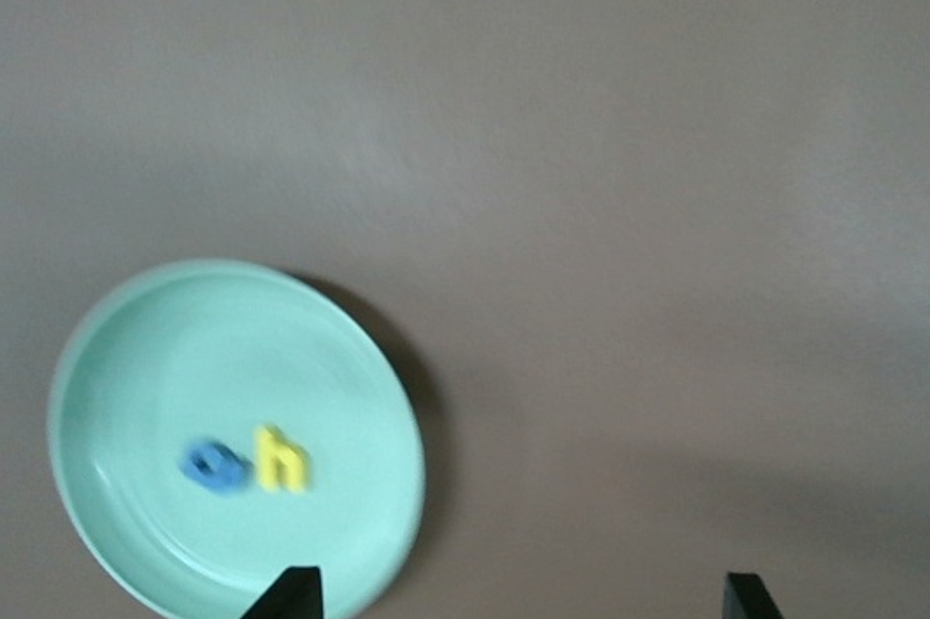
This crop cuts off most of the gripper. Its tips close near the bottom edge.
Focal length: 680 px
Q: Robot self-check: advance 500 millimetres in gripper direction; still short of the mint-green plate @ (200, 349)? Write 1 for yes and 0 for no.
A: 0
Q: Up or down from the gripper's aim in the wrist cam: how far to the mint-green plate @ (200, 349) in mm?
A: up by 44
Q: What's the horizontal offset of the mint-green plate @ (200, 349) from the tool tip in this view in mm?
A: left by 185
